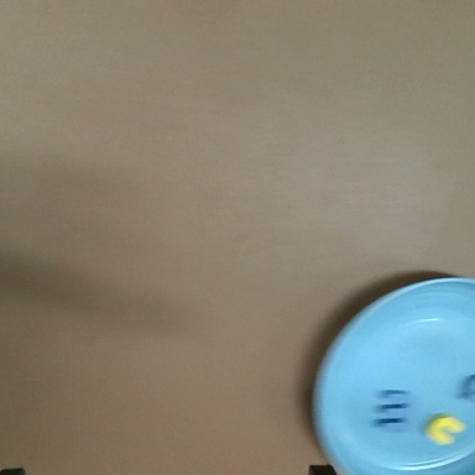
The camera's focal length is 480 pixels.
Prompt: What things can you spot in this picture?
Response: A plate with small yellow and dark blue pieces

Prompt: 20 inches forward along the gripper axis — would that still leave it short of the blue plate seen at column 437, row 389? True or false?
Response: false

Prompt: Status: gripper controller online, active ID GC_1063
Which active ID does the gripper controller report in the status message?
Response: The gripper controller reports the active ID GC_1063.

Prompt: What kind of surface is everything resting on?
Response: A plain brownish surface

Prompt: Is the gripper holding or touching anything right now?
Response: No, nothing

